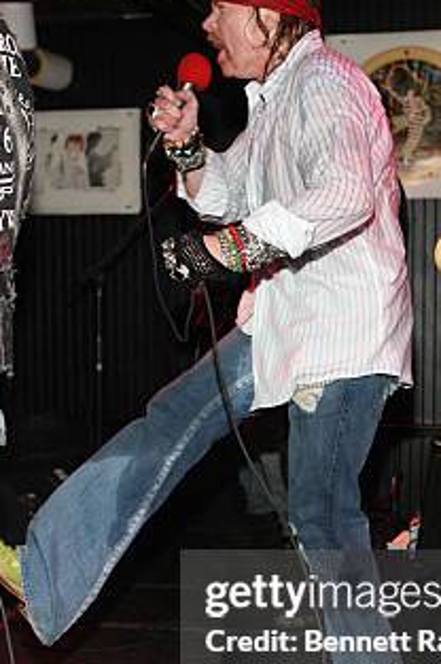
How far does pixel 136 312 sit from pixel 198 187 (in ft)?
12.4

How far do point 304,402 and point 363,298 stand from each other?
10.4 inches

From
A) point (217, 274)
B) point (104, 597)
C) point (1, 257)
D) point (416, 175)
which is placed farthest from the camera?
point (416, 175)

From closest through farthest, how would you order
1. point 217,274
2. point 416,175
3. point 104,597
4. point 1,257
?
point 1,257, point 217,274, point 104,597, point 416,175

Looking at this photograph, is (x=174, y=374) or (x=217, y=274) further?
(x=174, y=374)

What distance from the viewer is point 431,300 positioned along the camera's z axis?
20.0ft

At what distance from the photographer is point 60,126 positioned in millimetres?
6798

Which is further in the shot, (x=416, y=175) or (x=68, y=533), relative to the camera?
(x=416, y=175)

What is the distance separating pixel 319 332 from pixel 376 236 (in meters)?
0.27

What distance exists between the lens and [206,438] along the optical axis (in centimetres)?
263

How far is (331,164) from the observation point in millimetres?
2332

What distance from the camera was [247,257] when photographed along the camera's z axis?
2.20 meters

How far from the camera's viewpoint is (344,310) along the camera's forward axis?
2.57 metres

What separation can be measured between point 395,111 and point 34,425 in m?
2.47

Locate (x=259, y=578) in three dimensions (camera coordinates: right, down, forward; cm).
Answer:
(15, 93, 440)

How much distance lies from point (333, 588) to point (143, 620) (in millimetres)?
1750

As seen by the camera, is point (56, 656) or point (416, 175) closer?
point (56, 656)

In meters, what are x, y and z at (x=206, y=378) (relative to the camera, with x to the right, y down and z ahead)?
(-0.03, 0.11, 2.65)

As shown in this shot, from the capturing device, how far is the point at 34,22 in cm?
660

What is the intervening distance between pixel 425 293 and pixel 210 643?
2.81 m

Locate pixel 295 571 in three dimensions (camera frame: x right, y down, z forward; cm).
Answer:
(28, 88, 426)

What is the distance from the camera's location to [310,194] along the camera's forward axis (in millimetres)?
2288

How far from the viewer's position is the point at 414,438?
6.06 metres
